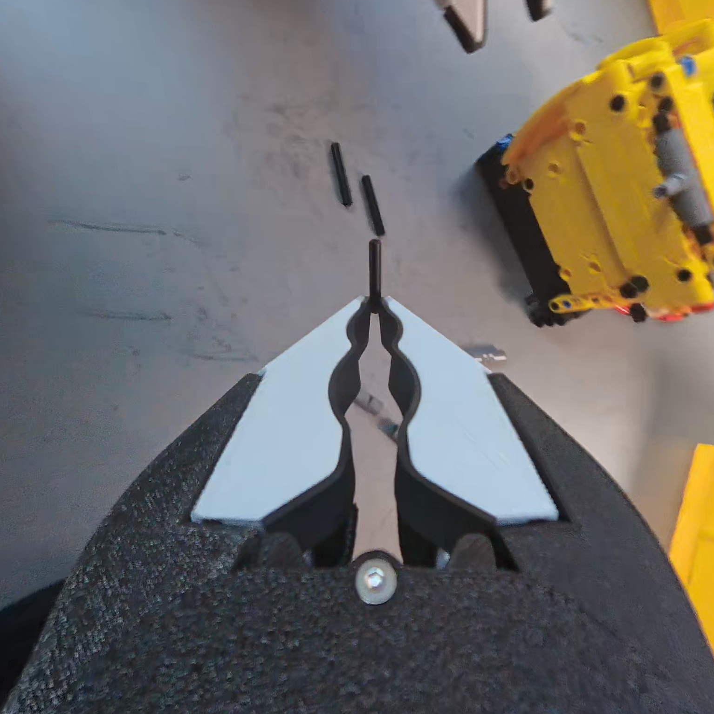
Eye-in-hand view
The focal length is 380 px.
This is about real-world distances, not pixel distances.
Straight-line distance, the point at (260, 143) to the point at (628, 202): 6.4 inches.
The distance from the camera to the point at (260, 143) comes out to 7.0 inches.
From the lens, the point at (317, 429) is about 3.2 inches away.
In the depth comparison of the point at (289, 310) and the point at (583, 681), the closer one is the point at (583, 681).
In the depth comparison of the point at (137, 38) and the point at (628, 202), the closer one is the point at (628, 202).
Between the point at (362, 244) and the point at (289, 310), the distance is 2.0 inches.
As far as I can tell, the point at (362, 244) is 7.6 inches from the camera.
